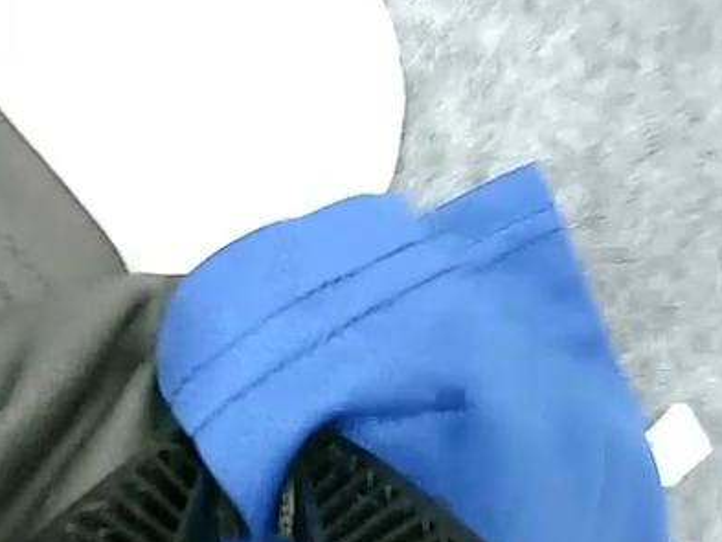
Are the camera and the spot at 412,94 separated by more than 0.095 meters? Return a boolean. True
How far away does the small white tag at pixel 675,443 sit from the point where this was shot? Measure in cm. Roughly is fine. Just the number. 23
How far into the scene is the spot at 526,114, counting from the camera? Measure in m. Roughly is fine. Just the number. 0.21
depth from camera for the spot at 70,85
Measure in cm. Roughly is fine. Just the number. 18
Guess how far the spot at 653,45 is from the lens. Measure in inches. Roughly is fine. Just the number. 9
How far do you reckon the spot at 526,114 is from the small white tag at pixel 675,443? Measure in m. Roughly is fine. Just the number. 0.09
